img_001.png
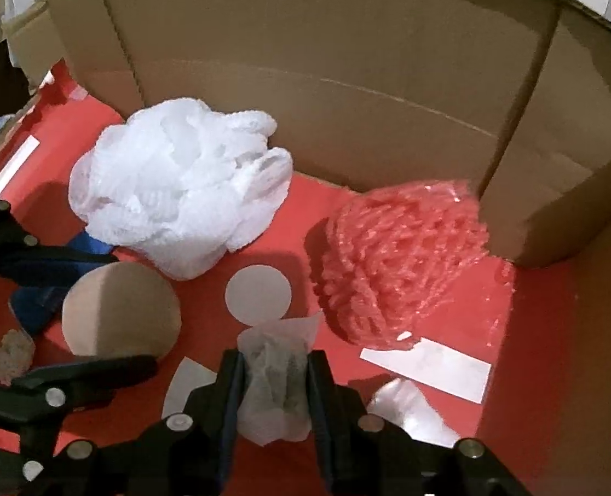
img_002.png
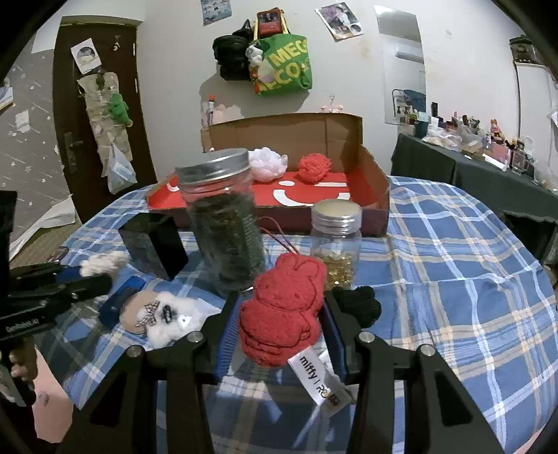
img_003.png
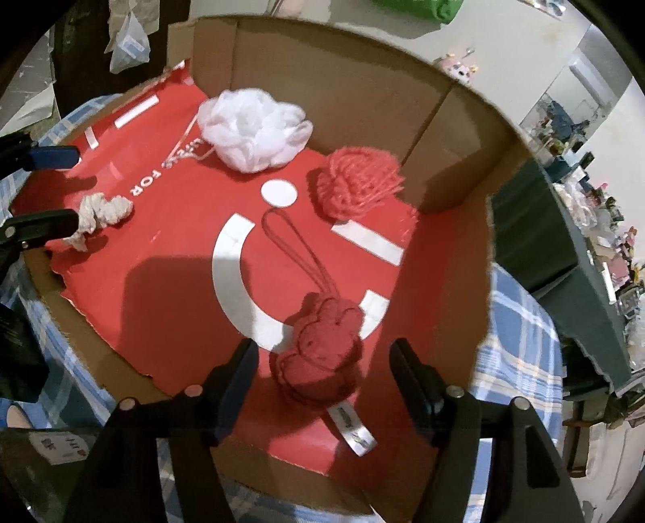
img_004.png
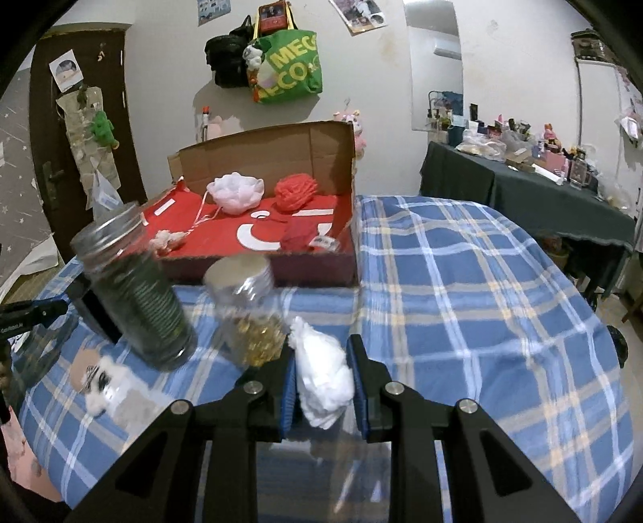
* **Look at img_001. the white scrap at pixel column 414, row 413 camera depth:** 110 millimeters
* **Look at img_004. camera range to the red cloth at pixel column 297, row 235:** 261 millimeters
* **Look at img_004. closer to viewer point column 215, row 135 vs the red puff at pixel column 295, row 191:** the red puff at pixel column 295, row 191
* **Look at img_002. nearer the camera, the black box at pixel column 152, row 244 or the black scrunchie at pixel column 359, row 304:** the black scrunchie
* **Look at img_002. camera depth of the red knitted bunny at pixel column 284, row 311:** 99 millimeters
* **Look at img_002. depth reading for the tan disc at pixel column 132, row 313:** 169 millimeters
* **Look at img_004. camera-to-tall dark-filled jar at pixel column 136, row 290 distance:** 126 millimeters
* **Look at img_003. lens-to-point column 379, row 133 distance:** 193 millimeters
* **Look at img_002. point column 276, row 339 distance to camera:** 93 millimeters
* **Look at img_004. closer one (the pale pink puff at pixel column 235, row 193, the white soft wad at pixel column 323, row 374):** the white soft wad
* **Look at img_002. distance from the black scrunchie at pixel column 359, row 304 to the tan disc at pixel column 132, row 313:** 209 millimeters
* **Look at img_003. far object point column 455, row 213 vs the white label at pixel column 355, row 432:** point column 455, row 213
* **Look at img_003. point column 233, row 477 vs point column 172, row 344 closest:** point column 233, row 477
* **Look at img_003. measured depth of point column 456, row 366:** 111 millimeters
